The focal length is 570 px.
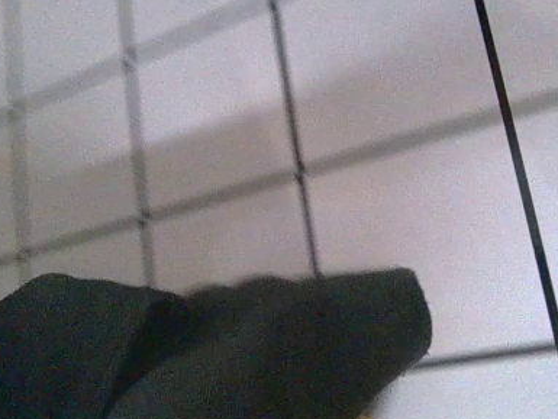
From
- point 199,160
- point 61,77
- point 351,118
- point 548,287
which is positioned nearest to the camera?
point 548,287

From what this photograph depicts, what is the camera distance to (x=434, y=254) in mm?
249

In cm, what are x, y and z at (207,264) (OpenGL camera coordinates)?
(-3.7, -2.9, -30.4)

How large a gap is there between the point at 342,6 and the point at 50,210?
0.713ft

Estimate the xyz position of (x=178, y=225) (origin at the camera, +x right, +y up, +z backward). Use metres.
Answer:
(-0.055, -0.009, -0.316)

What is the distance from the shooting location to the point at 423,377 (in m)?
0.242

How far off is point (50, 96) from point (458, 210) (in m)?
0.275

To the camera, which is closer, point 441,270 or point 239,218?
point 441,270

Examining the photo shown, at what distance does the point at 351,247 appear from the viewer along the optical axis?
10.53 inches

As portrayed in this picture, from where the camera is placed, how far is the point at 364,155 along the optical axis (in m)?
0.272

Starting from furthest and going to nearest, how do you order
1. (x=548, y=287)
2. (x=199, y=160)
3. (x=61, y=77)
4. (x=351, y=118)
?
(x=61, y=77) > (x=199, y=160) > (x=351, y=118) > (x=548, y=287)

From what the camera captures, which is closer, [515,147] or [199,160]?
[515,147]

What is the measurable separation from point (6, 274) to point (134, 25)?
17.9 centimetres

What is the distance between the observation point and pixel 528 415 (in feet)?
0.723

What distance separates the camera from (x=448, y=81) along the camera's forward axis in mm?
259

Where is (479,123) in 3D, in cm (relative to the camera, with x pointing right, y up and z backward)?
(8.8, 3.7, -24.9)

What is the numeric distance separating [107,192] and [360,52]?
0.168 metres

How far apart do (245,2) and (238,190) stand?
10.5 centimetres

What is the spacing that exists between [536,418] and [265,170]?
0.169 meters

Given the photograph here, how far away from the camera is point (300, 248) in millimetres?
279

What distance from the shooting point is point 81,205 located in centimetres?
35.4

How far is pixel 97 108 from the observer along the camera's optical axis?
0.360 metres

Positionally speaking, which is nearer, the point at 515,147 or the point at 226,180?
the point at 515,147
